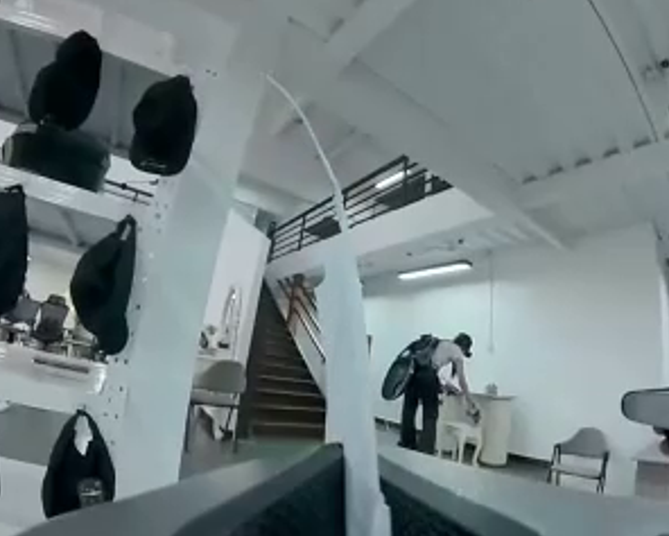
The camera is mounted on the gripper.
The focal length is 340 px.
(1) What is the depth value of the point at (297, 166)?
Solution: 728cm
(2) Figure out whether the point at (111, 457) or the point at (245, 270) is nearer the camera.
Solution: The point at (111, 457)
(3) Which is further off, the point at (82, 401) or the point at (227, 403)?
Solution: The point at (227, 403)
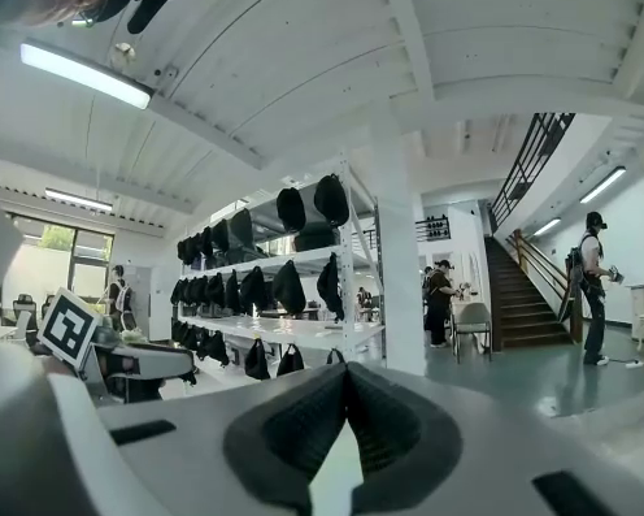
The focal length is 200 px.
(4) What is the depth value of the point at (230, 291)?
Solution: 119cm
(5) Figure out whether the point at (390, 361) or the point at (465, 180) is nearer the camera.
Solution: The point at (390, 361)
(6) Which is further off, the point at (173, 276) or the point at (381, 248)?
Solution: The point at (173, 276)
